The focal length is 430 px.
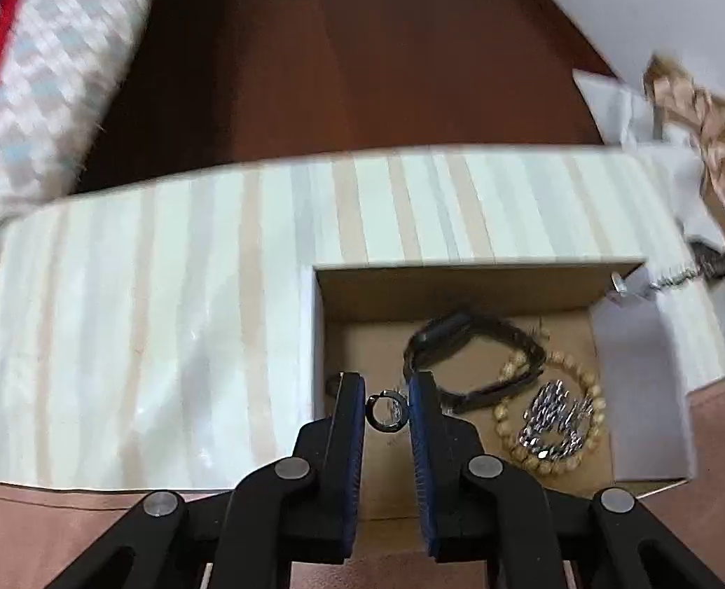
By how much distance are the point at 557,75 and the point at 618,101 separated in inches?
16.08

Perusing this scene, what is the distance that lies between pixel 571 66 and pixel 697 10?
1.612 feet

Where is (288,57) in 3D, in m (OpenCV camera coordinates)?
(-0.200, -0.610, 0.984)

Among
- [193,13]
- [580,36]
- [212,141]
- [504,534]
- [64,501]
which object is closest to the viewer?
[504,534]

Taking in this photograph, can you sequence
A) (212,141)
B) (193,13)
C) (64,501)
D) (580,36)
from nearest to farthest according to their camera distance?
1. (64,501)
2. (212,141)
3. (580,36)
4. (193,13)

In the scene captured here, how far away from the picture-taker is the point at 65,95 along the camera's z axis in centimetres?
33.3

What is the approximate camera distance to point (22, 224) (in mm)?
272

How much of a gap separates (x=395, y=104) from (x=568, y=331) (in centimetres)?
82.3

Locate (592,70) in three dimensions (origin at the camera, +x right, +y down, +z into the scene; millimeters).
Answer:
(658, -639, 982)

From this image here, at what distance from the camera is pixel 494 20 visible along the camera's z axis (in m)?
1.09

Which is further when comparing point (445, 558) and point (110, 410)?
point (110, 410)

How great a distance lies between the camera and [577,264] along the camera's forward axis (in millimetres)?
193

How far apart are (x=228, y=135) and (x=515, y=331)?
84.1cm

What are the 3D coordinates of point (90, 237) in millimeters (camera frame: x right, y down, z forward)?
(-201, -39, 269)

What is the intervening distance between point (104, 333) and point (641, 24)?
1197 mm

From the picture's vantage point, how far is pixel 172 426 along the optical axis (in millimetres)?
221

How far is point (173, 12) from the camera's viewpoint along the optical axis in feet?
3.58

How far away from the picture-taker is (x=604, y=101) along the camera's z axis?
0.69 meters

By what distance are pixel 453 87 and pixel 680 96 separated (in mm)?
547

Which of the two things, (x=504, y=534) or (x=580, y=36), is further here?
(x=580, y=36)

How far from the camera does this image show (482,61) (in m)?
1.00

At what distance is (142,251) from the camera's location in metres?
0.27

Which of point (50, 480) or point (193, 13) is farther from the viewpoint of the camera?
point (193, 13)
